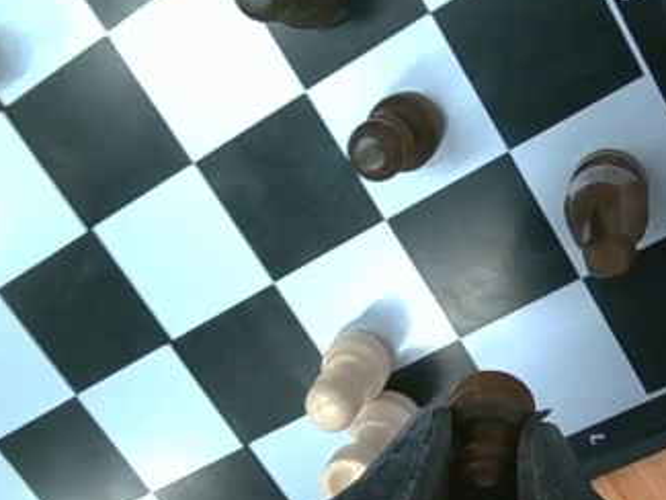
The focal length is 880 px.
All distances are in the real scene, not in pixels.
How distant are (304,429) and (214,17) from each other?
9.6cm

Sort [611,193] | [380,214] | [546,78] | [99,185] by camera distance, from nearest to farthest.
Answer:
[611,193] < [546,78] < [380,214] < [99,185]

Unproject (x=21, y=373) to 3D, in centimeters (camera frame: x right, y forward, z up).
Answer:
(-7.6, 24.1, -3.2)

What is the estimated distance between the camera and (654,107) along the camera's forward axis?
17.0cm

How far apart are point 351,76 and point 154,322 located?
7.8 cm

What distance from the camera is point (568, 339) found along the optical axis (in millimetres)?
190

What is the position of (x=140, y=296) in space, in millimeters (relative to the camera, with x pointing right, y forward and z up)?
(-44, 223, -12)

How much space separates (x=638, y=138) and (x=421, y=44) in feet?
0.158

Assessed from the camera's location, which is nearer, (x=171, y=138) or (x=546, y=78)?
(x=546, y=78)

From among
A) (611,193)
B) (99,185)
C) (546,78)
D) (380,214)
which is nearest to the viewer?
(611,193)

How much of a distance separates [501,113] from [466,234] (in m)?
0.027

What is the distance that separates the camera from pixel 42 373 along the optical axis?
0.238 metres

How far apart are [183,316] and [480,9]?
3.95 inches

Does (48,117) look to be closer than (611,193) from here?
No

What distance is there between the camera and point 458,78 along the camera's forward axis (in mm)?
182

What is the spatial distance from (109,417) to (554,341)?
116 millimetres

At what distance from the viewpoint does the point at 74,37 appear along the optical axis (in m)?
0.208

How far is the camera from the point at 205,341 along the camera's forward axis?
0.723 feet

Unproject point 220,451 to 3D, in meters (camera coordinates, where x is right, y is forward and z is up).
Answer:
(-0.027, 0.229, -0.051)

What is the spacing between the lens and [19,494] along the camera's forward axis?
0.254 m

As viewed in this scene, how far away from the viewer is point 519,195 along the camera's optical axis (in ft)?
0.605

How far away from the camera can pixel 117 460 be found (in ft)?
0.788

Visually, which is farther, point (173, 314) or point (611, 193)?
point (173, 314)
